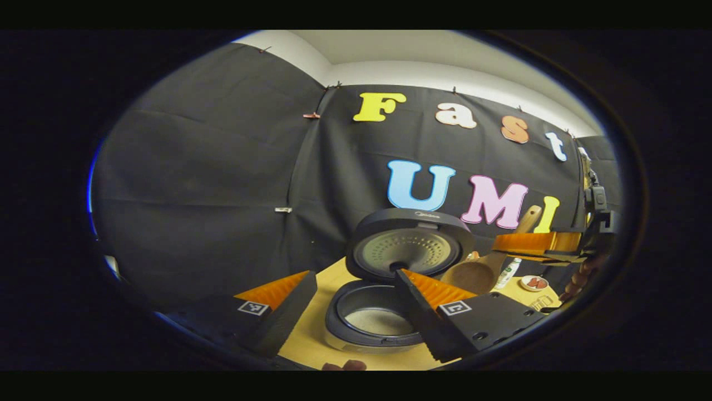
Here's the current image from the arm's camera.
the spot at pixel column 388, row 249 range from camera: 32.6 centimetres
lens-to-spot at pixel column 295, row 191 distance: 102.7 centimetres
closer: the spot at pixel column 422, row 294 or the spot at pixel column 247, row 229: the spot at pixel column 422, row 294
depth at the spot at pixel column 437, row 208: 81.7 centimetres
the spot at pixel column 422, row 294 to the spot at pixel column 437, row 208 dist: 80.5 centimetres
the spot at pixel column 419, row 199 z distance from camera: 84.4 centimetres
the spot at pixel column 474, row 165 depth estimate: 74.4 centimetres
real distance the spot at pixel column 247, row 229 to the spot at pixel column 419, row 199: 94.3 centimetres
